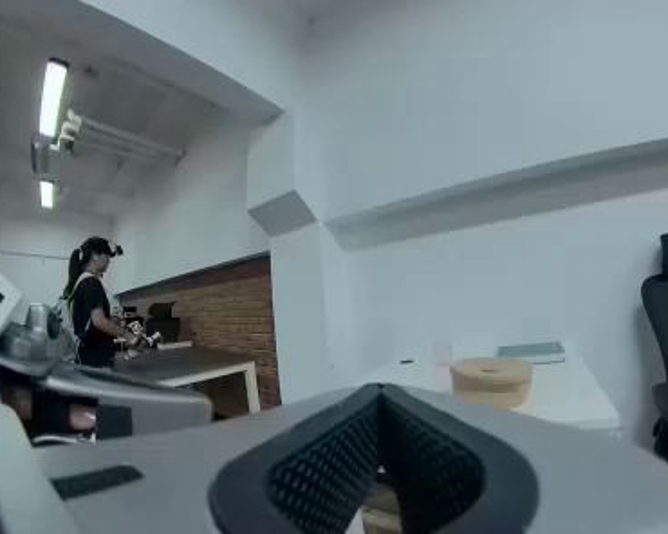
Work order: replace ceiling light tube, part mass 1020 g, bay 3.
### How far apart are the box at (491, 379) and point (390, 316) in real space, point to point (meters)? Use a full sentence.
In the real scene, the box at (491, 379) and point (390, 316) are separated by 0.77 metres, point to point.

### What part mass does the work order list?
1020 g

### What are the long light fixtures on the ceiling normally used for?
They're used to light up the room.

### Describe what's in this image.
A white-walled indoor workspace seen past dark gripper fingers, with a round tan container on a white table to the right and someone in a dark cap and top standing at a table by a brick wall section on the left.

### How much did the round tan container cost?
Can't tell its price from the photo.

